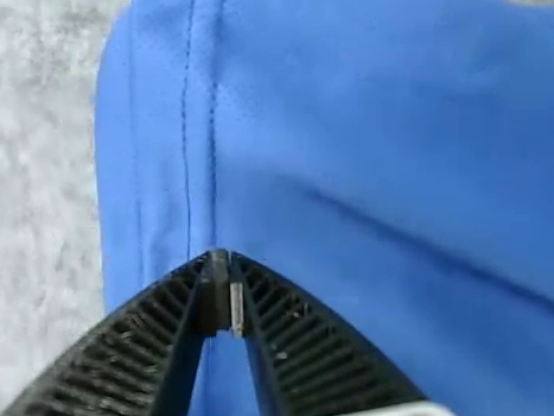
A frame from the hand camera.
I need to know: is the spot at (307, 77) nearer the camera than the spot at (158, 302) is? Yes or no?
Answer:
No.
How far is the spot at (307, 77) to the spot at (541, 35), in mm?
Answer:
58 millimeters.
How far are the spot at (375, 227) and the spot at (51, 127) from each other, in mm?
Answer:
88 millimeters.
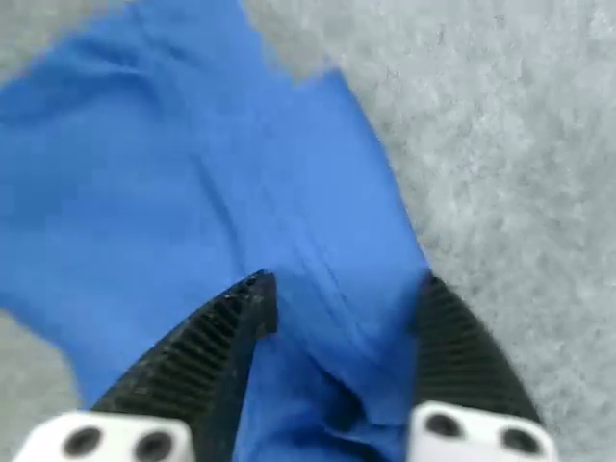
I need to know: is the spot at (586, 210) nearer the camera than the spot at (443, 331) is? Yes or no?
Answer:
No.
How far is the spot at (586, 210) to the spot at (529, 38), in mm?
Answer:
66 millimeters.
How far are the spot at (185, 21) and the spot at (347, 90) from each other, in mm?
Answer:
53 millimeters.
